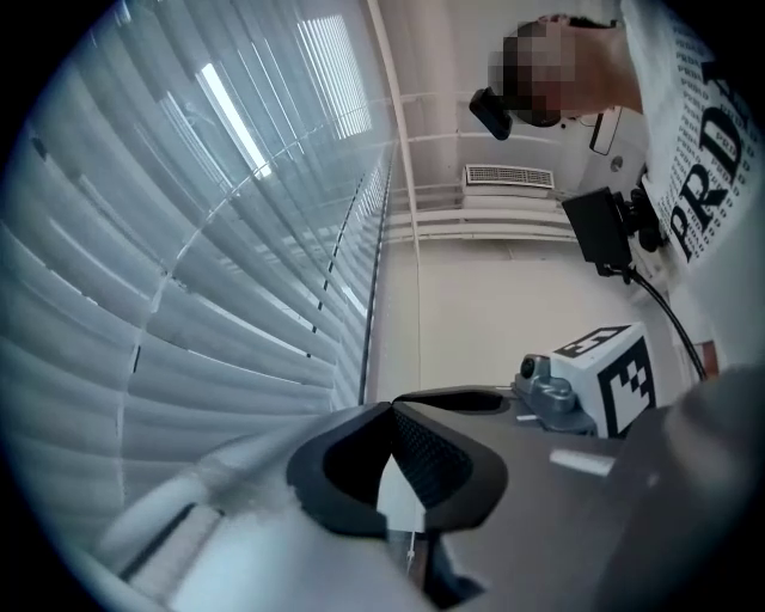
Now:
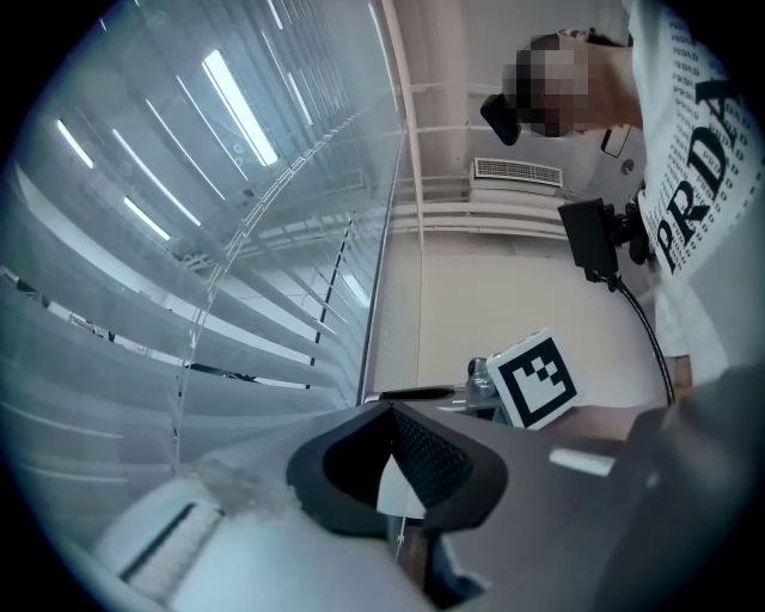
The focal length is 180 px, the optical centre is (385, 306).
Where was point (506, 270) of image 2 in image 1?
[503, 275]
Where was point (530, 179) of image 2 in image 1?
[521, 183]
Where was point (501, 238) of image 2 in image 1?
[496, 243]
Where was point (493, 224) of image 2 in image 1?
[487, 229]
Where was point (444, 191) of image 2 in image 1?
[437, 200]
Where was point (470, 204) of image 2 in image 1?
[463, 211]
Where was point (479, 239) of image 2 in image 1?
[475, 245]
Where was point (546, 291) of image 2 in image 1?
[545, 293]
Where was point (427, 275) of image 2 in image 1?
[424, 284]
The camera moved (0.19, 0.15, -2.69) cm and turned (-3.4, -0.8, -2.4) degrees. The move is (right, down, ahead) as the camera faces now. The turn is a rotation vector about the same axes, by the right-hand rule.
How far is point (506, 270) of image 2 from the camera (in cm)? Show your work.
Match in image 1: (503, 275)
Lens distortion: too large to triangulate
Depth ~ 159.9 cm
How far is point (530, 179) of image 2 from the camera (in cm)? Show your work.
Match in image 1: (521, 183)
Lens distortion: too large to triangulate
Depth ~ 113.9 cm
